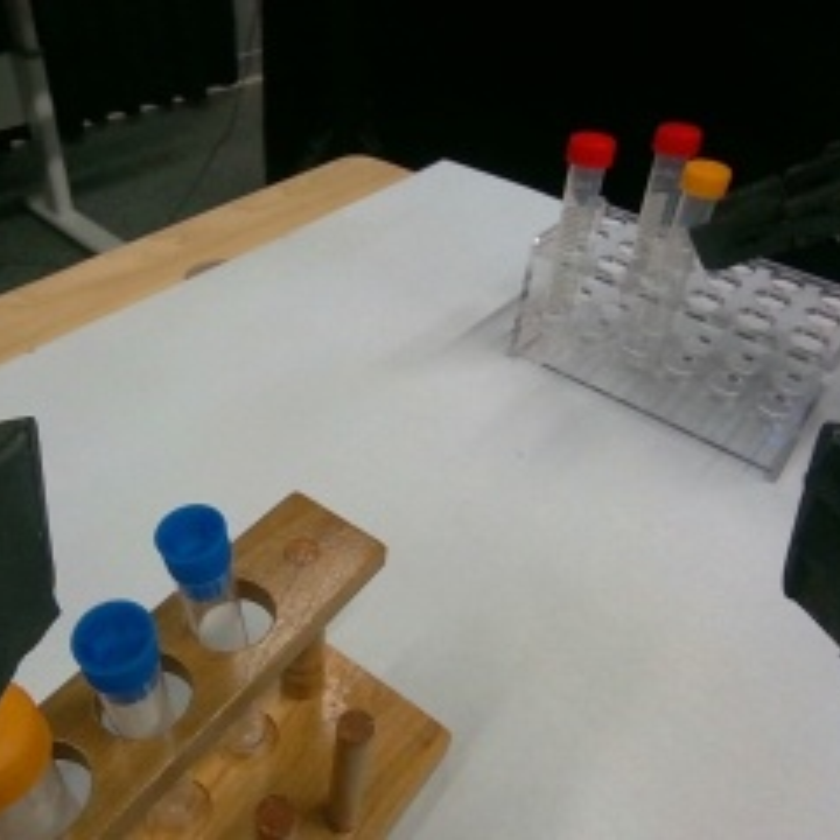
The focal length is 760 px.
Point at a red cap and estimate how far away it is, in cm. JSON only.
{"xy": [589, 145], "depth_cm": 35.9}
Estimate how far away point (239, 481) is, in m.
0.355
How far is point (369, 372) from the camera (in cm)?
42.2
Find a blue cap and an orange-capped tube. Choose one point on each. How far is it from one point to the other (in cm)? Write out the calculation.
Blue cap: pixel (117, 652), depth: about 14.9 cm
Orange-capped tube: pixel (5, 789), depth: about 13.0 cm
Gap across the image: about 2.3 cm
Depth gap = 14.9 - 13.0 = 1.9 cm
Total distance = sqrt(gap across the image^2 + depth gap^2) = sqrt(2.3^2 + 1.9^2) = 3.0 cm
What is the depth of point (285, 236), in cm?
53.9
